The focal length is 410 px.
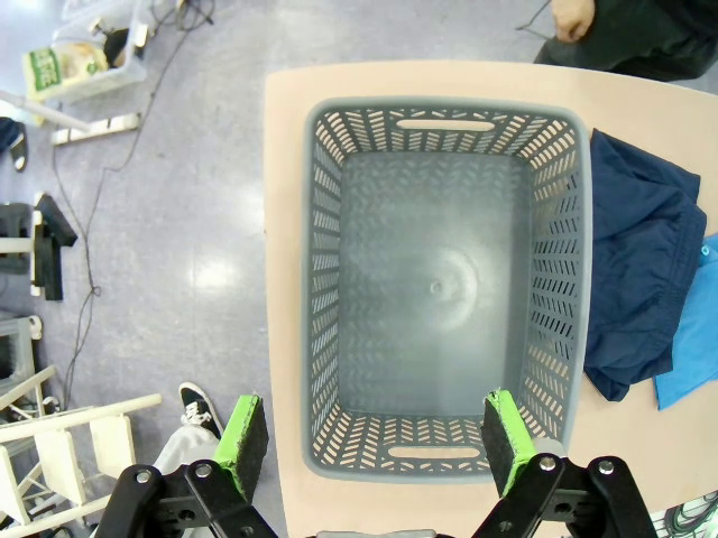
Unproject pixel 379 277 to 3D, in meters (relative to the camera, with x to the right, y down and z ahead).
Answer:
(0.022, 0.007, 0.413)

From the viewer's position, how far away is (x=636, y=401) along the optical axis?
0.40m

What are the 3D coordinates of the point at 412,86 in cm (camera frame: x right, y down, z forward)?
(5.8, -19.8, 40.6)

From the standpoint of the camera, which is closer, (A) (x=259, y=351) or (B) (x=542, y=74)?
(B) (x=542, y=74)

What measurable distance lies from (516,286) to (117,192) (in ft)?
4.86

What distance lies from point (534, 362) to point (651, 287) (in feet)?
0.48

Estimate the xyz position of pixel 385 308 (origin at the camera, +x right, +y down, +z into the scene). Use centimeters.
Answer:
(2.7, 3.9, 41.4)

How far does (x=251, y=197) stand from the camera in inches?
50.86

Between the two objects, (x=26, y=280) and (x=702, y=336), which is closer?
(x=702, y=336)

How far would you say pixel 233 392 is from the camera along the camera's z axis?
1.32 metres

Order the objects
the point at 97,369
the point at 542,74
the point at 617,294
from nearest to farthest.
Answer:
1. the point at 617,294
2. the point at 542,74
3. the point at 97,369

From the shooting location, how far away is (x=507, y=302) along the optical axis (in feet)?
1.32

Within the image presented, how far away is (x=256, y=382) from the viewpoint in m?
1.31

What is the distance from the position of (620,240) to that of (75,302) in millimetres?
1777

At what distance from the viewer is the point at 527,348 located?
15.61 inches

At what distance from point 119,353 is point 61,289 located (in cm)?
39.9

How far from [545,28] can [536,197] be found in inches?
47.72

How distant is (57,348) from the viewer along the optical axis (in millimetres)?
1418

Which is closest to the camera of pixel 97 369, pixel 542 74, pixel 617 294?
pixel 617 294

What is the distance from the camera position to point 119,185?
1.35 m

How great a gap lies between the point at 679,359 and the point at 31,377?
211.4 cm

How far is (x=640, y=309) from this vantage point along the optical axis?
337 millimetres

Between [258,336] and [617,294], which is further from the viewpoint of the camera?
[258,336]
